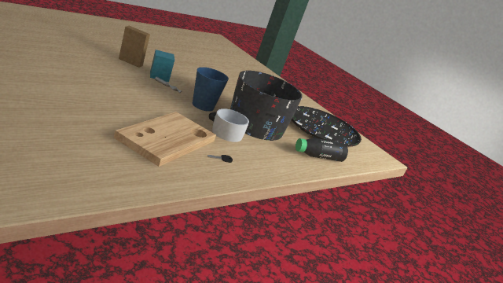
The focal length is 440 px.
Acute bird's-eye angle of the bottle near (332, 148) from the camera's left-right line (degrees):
16
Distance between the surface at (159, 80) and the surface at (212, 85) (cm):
17
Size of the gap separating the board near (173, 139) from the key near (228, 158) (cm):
3
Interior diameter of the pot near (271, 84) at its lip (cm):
15
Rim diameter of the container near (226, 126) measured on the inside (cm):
7
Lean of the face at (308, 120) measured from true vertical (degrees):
90
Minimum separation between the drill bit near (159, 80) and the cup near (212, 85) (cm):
4
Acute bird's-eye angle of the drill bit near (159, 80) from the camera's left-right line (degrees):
28
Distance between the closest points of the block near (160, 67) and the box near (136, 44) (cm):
3
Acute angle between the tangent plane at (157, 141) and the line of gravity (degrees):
90
